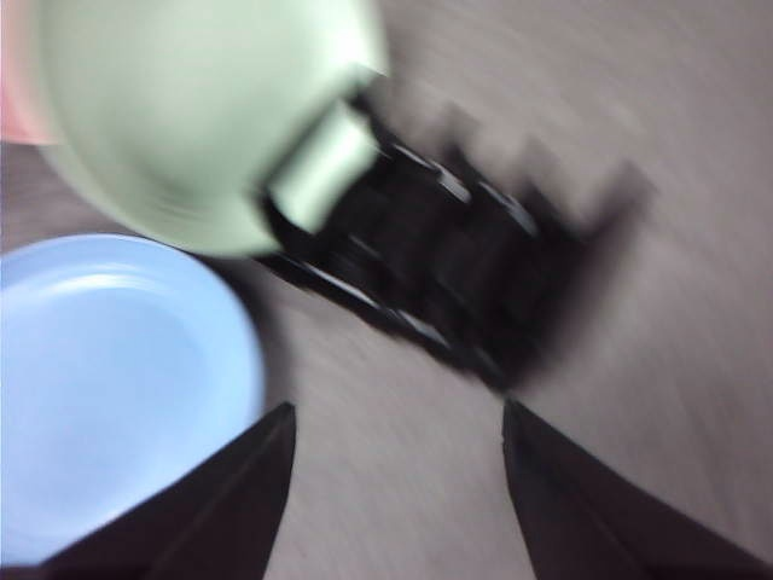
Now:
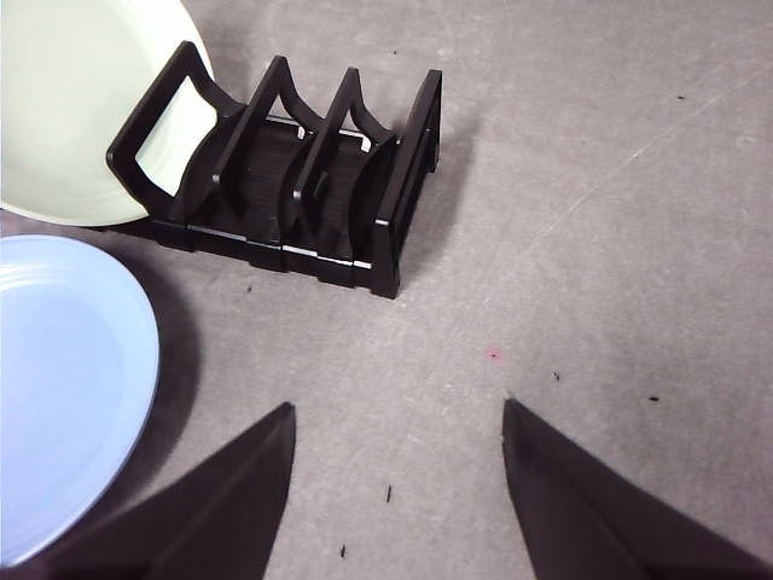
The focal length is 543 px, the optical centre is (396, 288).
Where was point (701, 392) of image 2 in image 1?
out of view
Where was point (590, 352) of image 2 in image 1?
hidden
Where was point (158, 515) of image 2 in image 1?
on the gripper
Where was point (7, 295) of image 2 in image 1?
[116, 297]
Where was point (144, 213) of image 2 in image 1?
[273, 247]
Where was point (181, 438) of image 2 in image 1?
hidden
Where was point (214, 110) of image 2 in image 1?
[373, 144]
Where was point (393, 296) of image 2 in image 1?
hidden
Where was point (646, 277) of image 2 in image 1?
out of view
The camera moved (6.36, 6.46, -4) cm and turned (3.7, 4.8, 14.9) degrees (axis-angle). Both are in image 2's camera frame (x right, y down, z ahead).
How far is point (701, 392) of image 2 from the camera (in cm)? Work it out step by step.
Match in image 1: out of view, so can't triangulate
Estimated depth ≈ 30.5 cm
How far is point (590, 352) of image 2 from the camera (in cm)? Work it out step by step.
Match in image 1: hidden, so can't triangulate
Estimated depth ≈ 31.9 cm
